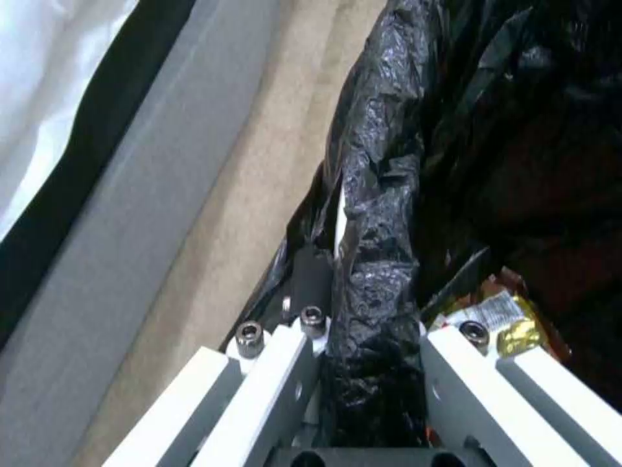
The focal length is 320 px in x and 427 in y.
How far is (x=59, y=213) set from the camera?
325 millimetres

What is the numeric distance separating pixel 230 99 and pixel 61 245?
34.2cm

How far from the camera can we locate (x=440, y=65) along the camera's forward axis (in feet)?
0.46

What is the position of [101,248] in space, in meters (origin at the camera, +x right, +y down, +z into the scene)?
(-0.262, 0.012, 0.390)

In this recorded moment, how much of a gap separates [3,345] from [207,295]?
0.24m

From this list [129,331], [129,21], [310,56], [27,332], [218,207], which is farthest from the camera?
[310,56]

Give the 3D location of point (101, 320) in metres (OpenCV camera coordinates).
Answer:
(-0.280, 0.085, 0.416)

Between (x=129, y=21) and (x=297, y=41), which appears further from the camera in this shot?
(x=297, y=41)

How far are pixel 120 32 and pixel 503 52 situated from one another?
39.6cm

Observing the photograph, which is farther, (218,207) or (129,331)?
(218,207)

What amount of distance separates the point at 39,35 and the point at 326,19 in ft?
2.06

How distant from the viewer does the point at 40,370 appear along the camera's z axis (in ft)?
1.16

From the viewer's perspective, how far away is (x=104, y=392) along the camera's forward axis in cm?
45.1

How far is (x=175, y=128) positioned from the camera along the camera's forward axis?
47.0 cm

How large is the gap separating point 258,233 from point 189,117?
17.4 cm

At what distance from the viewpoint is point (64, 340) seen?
0.37 metres

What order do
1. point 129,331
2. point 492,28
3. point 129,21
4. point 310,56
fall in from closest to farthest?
point 492,28, point 129,21, point 129,331, point 310,56

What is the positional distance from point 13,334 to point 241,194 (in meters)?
0.34

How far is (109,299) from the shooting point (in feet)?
1.38

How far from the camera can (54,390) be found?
0.37m

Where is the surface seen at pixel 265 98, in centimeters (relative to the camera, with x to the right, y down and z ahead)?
(-9.9, -21.7, 66.9)

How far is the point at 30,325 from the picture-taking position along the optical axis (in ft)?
1.07

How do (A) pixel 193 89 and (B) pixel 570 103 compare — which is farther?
(A) pixel 193 89
